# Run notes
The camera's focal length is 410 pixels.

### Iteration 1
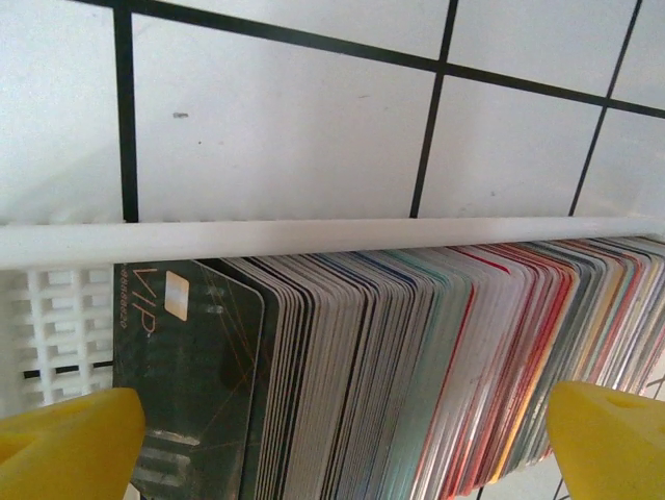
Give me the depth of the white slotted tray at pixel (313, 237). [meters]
~0.096m
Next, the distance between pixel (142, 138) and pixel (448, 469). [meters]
~0.134m

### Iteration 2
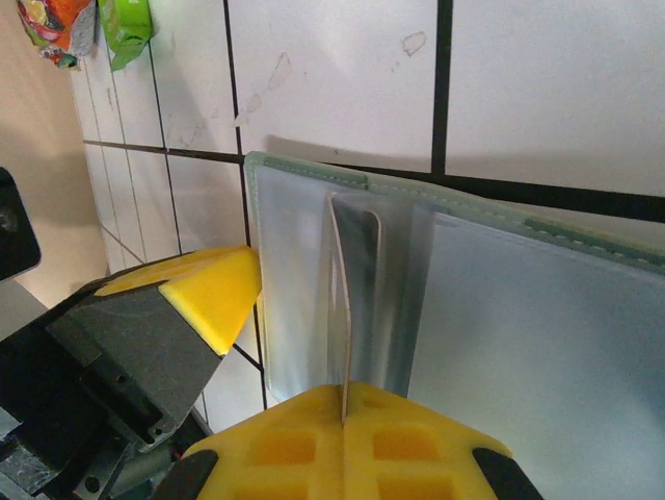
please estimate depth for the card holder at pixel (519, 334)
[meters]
~0.082m
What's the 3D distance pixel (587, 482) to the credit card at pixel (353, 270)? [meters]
~0.068m
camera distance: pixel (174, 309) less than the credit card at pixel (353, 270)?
no

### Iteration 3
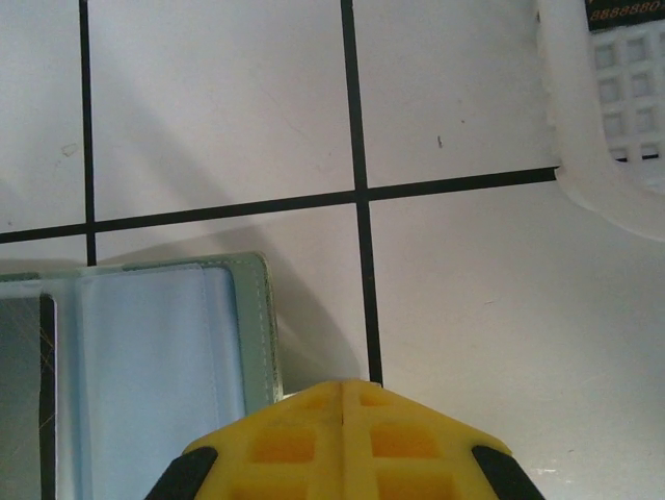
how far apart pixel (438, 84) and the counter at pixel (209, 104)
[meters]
~0.076m
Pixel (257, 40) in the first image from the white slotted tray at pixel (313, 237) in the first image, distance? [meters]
~0.061m
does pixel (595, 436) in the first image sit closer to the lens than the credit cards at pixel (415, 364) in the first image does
yes
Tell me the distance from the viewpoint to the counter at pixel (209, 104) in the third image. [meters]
~0.140m
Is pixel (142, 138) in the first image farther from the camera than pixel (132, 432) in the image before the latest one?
no
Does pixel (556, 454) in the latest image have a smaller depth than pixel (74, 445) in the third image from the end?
no
